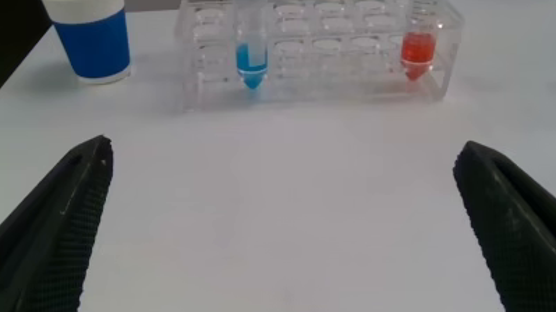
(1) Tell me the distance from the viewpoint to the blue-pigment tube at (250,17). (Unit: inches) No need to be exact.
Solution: 15 inches.
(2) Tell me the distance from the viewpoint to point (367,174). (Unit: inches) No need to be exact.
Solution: 13 inches.
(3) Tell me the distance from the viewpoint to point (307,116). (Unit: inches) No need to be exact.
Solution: 16 inches.
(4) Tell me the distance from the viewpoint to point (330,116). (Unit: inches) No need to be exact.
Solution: 16 inches.
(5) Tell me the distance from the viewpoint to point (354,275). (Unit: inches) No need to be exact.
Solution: 11 inches.
